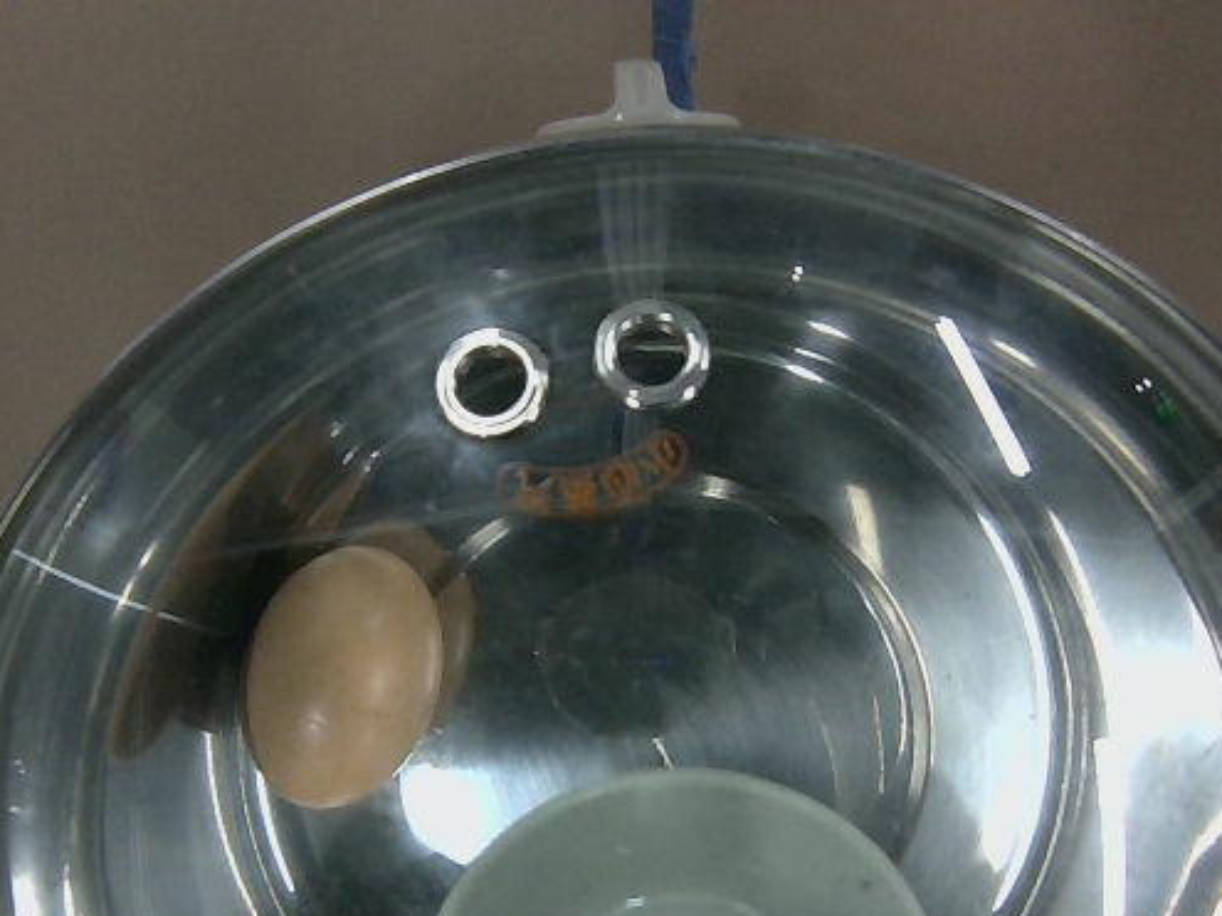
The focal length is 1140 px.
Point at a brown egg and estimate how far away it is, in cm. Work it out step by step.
Position in the image: (344, 675)
Opposite edges: (344, 546), (344, 806)
Size in pixels = 806 − 546 = 260 px
Actual size ≈ 5.6 cm
Distance = focal length × actual size ÷ size in pixels = 1140 × 5.6 ÷ 260 = 24.6 cm
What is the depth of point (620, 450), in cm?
25.8
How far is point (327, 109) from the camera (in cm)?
28.9
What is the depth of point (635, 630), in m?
0.281
